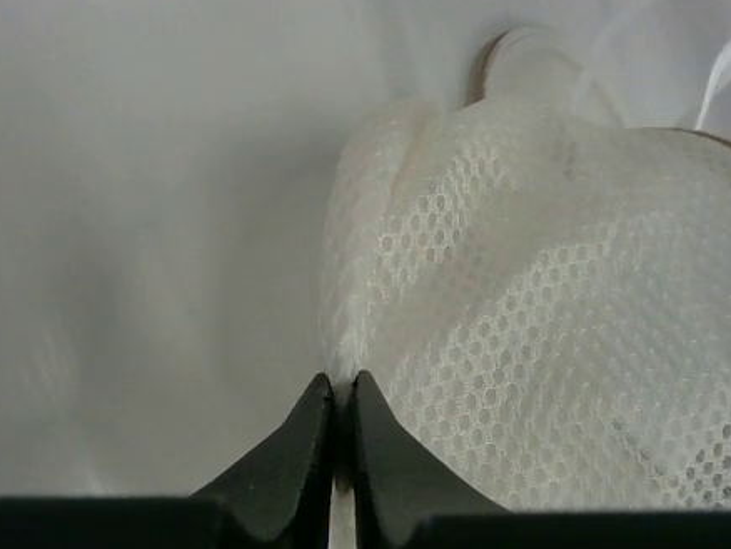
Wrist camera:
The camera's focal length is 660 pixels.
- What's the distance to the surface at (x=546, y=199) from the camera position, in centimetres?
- It's roughly 18.3 cm from the lens.
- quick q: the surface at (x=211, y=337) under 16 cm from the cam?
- Nope.
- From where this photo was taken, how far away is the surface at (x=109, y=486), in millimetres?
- Close to 185 mm.
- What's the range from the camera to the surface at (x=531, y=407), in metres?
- About 0.167 m.
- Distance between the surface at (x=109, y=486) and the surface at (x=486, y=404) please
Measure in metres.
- Approximately 0.111 m.
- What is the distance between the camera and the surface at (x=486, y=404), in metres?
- I'd say 0.164 m.
